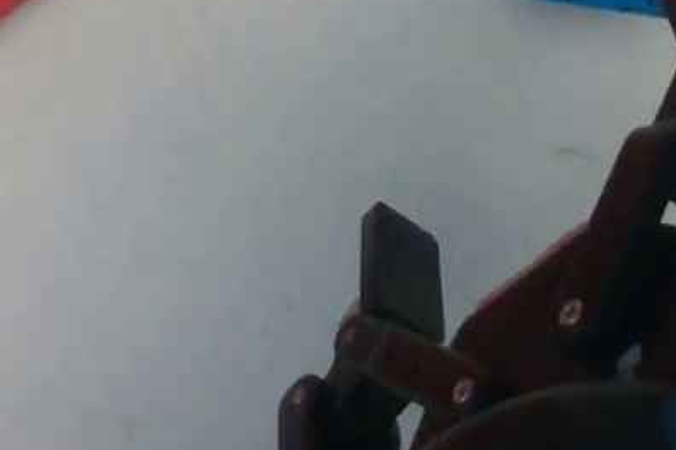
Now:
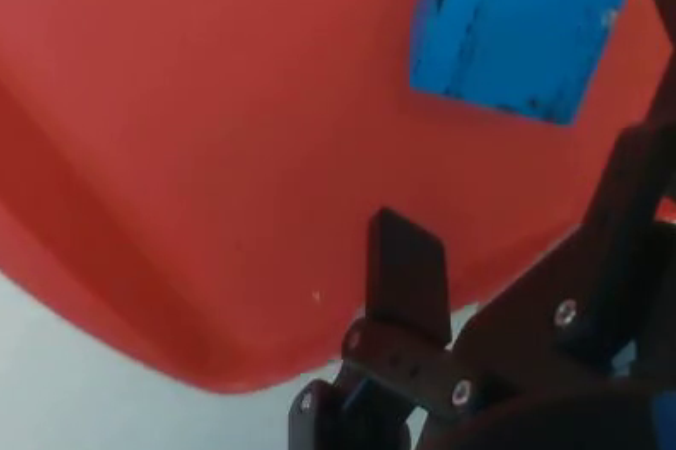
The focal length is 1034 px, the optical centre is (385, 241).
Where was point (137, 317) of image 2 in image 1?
out of view
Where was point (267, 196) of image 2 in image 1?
out of view
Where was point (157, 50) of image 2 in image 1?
out of view
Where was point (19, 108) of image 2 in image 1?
out of view
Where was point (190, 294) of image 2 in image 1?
out of view
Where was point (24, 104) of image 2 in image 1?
out of view
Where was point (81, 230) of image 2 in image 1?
out of view
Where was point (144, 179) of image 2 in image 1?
out of view
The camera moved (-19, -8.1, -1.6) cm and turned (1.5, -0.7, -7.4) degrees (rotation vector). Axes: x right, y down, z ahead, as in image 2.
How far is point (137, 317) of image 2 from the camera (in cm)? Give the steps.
Same point in image 1: out of view, so can't triangulate
Depth ≈ 38.1 cm
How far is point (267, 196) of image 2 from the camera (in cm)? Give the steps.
Same point in image 1: out of view, so can't triangulate
Depth ≈ 37.1 cm
